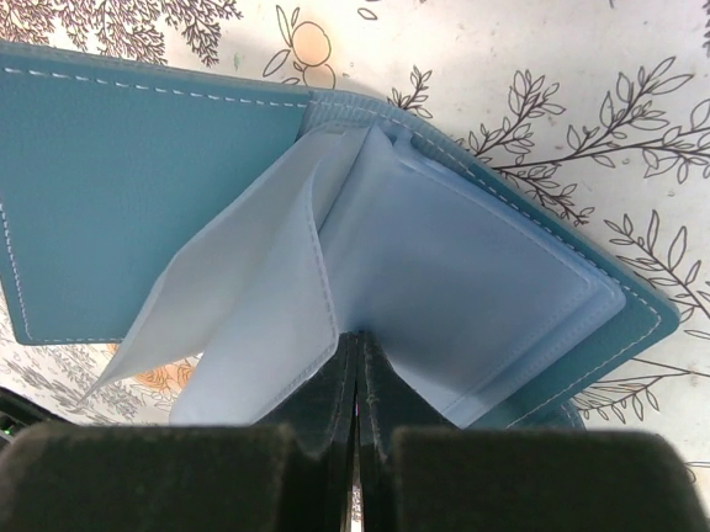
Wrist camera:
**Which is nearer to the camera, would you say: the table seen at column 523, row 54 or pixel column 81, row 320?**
table seen at column 523, row 54

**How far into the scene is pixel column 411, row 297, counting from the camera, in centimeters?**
12.8

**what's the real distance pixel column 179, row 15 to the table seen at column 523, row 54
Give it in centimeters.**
8.7

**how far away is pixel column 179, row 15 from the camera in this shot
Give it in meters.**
0.125

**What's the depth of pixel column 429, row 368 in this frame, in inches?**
5.5

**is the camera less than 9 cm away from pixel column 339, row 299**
no

